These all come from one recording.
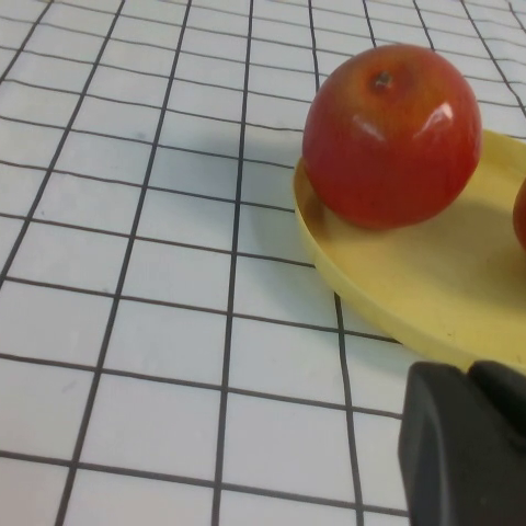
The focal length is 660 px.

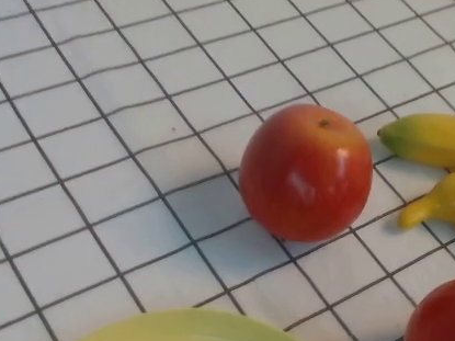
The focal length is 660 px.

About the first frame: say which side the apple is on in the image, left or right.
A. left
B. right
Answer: B.
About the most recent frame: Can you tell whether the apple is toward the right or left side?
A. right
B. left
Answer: A.
